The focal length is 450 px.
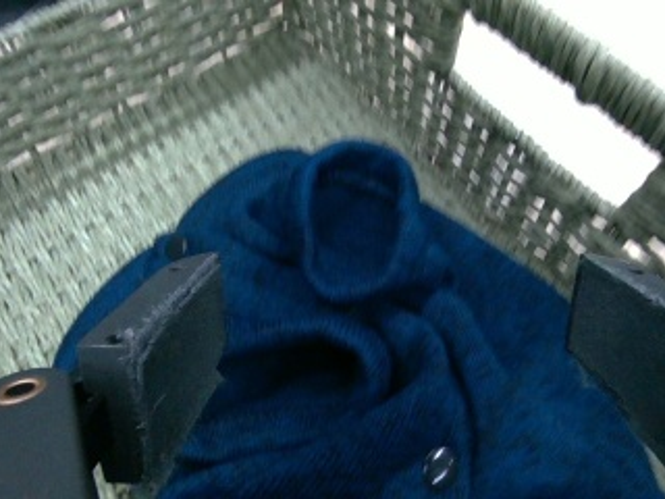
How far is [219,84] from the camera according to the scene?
292mm

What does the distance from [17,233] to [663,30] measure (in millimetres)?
413

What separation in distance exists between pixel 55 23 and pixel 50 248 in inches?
4.59

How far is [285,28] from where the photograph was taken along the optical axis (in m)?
0.306

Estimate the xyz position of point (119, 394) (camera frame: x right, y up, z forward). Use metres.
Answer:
(-0.030, -0.020, 0.065)

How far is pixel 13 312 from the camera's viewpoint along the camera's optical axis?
23.9 centimetres

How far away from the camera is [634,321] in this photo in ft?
0.245

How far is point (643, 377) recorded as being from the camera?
73mm

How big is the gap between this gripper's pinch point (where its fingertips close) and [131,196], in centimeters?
20.2

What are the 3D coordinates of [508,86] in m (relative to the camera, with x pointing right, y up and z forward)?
(0.108, 0.100, 0.271)

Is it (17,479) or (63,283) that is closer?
(17,479)

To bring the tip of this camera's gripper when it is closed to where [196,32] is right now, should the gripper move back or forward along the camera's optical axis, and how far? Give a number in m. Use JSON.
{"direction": "forward", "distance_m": 0.167}

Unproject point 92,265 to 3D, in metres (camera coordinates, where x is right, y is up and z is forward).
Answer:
(-0.128, -0.008, 0.247)

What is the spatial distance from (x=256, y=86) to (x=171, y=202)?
0.093 meters

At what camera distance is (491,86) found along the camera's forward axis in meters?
0.273

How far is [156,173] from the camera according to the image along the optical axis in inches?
10.55

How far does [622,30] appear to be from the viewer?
0.927 feet

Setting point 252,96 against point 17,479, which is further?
point 252,96

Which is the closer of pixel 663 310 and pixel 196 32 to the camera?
pixel 663 310

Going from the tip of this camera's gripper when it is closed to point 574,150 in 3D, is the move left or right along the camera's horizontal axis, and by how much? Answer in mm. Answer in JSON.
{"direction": "right", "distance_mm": 120}

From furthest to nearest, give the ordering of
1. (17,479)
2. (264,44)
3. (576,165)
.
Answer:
(264,44), (576,165), (17,479)

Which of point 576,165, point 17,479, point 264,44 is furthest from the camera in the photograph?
point 264,44

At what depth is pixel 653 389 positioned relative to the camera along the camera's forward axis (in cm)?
7.1

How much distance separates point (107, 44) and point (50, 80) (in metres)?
0.036

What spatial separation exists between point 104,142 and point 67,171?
2.7 centimetres

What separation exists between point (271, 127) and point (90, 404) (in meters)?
0.230

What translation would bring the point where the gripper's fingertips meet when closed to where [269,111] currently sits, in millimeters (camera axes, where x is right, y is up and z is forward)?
(-54, 92, 166)
